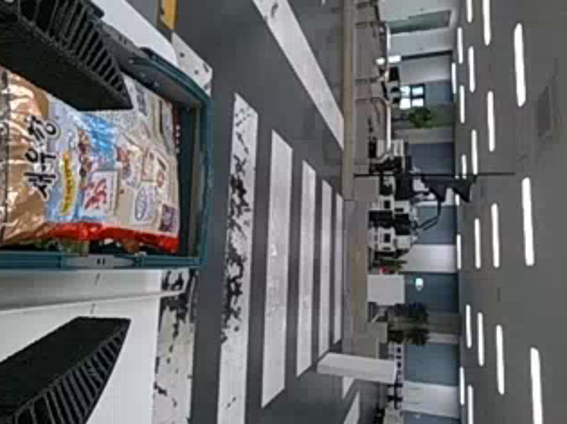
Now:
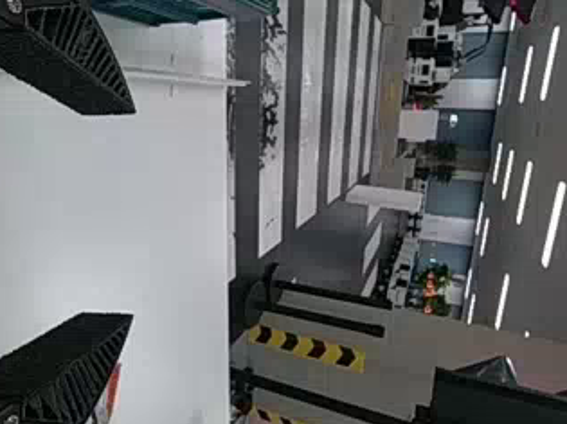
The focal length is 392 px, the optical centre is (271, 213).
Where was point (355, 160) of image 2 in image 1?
[325, 327]
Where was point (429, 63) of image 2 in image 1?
[390, 232]
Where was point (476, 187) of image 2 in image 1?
[452, 351]
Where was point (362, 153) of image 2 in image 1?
[332, 319]
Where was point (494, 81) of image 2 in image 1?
[451, 247]
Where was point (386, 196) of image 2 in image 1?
[359, 366]
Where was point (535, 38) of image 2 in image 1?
[479, 212]
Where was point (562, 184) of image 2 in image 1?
[534, 350]
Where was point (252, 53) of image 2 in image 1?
[218, 229]
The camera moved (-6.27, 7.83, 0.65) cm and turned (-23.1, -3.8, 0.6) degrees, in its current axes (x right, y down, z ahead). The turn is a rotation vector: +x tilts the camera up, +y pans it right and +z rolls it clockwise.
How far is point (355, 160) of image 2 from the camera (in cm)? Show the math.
In image 1: (325, 327)
Lens distortion: small
With the camera's turn undone = (325, 327) rotated by (23.1, 3.8, -0.6) degrees = (350, 165)
Parallax in x = 350 − 355 = -5 px, too small to triangulate
Depth by eye ≈ 520.7 cm
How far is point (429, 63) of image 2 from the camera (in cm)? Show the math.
In image 1: (390, 232)
Lens distortion: small
With the camera's turn undone = (390, 232) rotated by (23.1, 3.8, -0.6) degrees = (428, 65)
Parallax in y = 65 − 63 = 2 px, too small to triangulate
Depth by eye ≈ 806.6 cm
